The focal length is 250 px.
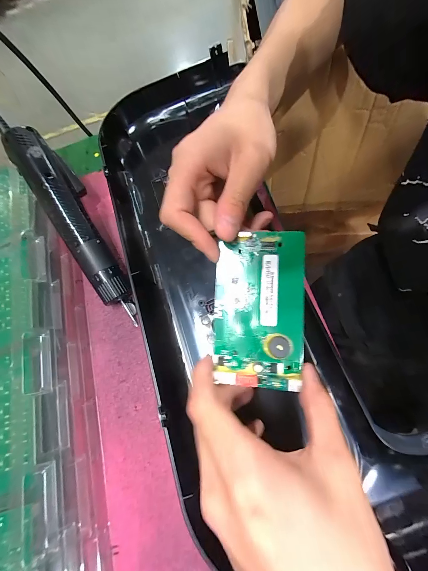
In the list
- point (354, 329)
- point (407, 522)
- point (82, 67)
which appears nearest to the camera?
point (407, 522)

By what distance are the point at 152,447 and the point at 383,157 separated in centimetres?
52.6

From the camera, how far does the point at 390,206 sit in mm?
307

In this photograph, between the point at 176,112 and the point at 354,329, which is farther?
the point at 354,329

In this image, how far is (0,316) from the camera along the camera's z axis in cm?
24.1

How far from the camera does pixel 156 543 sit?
0.627ft

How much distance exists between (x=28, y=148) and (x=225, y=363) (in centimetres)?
27.4

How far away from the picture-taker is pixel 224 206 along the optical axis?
0.17 metres

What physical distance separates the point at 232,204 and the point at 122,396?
0.654 ft

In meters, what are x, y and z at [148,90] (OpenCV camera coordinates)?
(-0.084, -0.246, 0.317)

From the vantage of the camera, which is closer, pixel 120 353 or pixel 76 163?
pixel 120 353

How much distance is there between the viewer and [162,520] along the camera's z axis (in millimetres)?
195

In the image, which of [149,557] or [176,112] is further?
[176,112]

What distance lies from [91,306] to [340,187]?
1.512ft

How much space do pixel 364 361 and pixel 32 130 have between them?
503 mm

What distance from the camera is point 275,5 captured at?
1.575ft

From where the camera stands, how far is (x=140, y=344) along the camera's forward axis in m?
0.25

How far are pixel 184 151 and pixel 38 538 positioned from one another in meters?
0.27

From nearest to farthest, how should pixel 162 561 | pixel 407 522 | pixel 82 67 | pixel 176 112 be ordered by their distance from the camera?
pixel 407 522 < pixel 162 561 < pixel 176 112 < pixel 82 67

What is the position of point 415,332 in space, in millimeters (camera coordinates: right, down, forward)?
(278, 65, 343)

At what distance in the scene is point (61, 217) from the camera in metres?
0.24

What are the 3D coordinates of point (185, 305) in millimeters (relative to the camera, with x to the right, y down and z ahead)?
(-29, 20, 248)

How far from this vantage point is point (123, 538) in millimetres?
197
